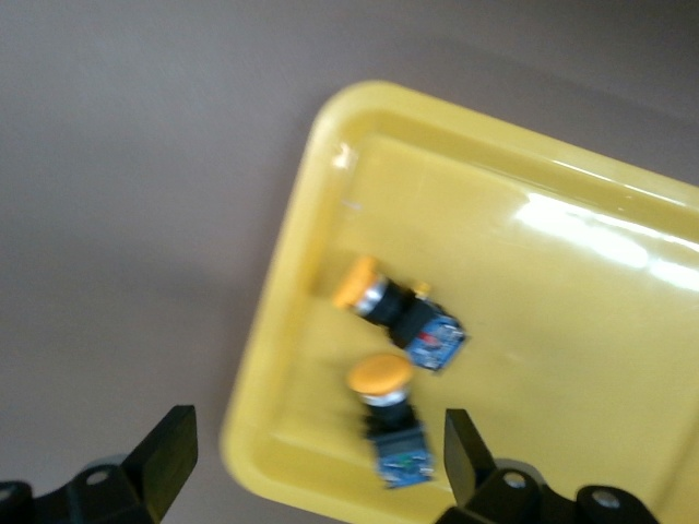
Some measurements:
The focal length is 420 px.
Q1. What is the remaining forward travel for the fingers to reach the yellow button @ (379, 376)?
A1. ~9.9 cm

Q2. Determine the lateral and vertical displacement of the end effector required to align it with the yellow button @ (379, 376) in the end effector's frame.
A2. 2.9 cm to the right, 2.2 cm down

